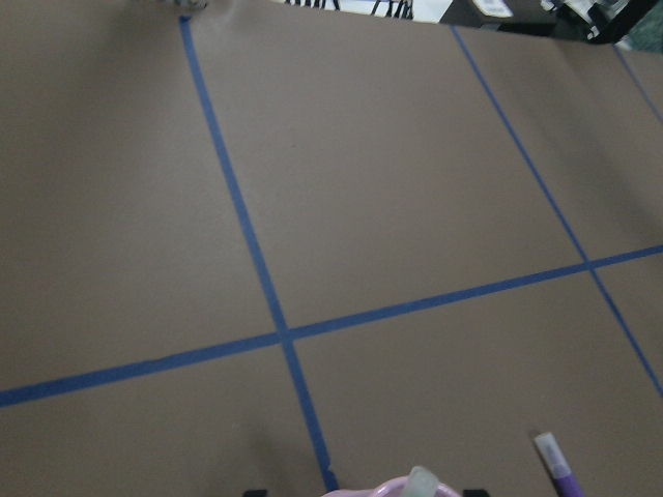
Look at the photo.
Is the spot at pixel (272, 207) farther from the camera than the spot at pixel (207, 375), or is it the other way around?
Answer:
The spot at pixel (272, 207).
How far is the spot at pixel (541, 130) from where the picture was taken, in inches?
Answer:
23.4 in.
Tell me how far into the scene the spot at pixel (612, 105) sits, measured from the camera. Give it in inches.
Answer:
26.8 in.
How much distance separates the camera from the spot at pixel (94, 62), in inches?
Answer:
16.2 in.
